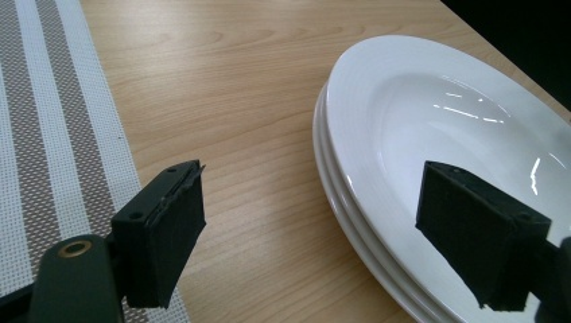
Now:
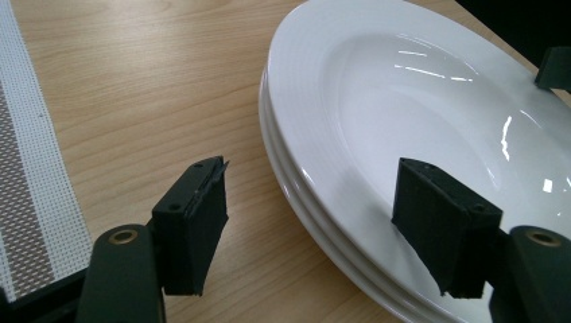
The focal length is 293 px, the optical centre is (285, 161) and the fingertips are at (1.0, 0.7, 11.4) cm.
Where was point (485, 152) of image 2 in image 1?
[512, 187]
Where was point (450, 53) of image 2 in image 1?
[486, 96]
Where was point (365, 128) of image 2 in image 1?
[402, 160]
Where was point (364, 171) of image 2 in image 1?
[403, 197]
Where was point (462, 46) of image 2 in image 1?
[495, 88]
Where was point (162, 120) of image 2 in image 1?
[219, 145]
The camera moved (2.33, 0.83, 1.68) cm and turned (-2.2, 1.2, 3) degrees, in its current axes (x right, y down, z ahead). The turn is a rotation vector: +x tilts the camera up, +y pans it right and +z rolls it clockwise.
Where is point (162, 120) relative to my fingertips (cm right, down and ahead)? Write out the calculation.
Match in image 1: (219, 145)
Lens distortion: small
Corrected for the turn = (219, 145) rotated by (2.2, -1.2, -3) degrees = (211, 137)
Shift in x = 211 - 162 = 49 px
Pixels from centre = 211 - 285 = -74 px
Depth = (focal length × move right - pixels from centre × move ahead) / shift = (293 × 2.33 - (-74) × 1.68) / 49 = (682.69 - (-124.32)) / 49 = 807.01 / 49 = 16.5 cm
Right of the camera = (x - centre x) × depth / focal length = (162 - 285) × 16.5 / 293 = -6.9 cm
Down from the camera = (y - centre y) × depth / focal length = (120 - 161) × 16.5 / 293 = -2.3 cm
From the fingertips = (right, down, depth) - fingertips = (-6.9, -2.3, 16.5) - (1.0, 0.7, 11.4) = (-7.9, -3.0, 5.1) cm
Would the fingertips close on that exact spot? no
